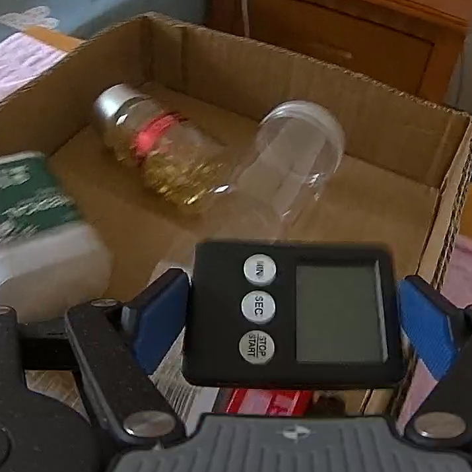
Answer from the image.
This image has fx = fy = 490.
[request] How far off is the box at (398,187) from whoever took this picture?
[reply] 32.5 cm
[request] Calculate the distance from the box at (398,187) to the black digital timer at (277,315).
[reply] 21.9 cm
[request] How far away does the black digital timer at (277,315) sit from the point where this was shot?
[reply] 11.9 cm
